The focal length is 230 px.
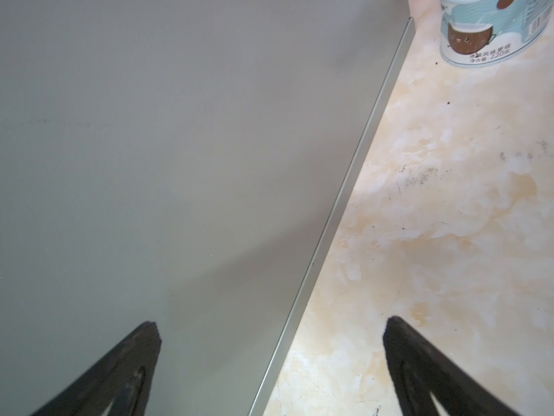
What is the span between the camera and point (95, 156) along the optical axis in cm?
8.5

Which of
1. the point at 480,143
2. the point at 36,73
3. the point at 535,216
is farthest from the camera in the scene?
the point at 480,143

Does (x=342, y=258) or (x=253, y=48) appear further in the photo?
(x=342, y=258)

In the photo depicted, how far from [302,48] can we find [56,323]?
7.23 inches

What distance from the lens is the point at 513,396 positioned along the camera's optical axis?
0.147 m

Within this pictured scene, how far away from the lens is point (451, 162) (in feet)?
0.668

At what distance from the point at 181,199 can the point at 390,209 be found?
18.4 cm

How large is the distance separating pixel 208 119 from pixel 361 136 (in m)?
0.174

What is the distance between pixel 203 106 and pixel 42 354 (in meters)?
0.116

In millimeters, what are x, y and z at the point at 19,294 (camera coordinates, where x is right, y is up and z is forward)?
(-92, -29, 81)

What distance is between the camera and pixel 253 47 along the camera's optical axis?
0.400 ft

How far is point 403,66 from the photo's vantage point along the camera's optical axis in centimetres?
26.0

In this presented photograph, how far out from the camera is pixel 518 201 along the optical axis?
172 mm

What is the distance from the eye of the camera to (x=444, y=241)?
189 millimetres

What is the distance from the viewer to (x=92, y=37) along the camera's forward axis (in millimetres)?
76

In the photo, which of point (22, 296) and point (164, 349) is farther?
point (164, 349)

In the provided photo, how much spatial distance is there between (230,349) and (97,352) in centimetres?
9.0

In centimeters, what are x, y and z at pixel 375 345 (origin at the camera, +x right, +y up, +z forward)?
(7.8, -10.1, 19.2)

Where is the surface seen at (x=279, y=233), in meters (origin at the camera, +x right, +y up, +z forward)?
(0.001, -0.018, 0.181)

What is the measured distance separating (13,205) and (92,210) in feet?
0.069

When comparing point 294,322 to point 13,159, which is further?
point 294,322

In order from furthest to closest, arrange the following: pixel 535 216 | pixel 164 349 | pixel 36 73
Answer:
1. pixel 535 216
2. pixel 164 349
3. pixel 36 73

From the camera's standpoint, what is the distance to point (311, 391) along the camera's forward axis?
8.16 inches
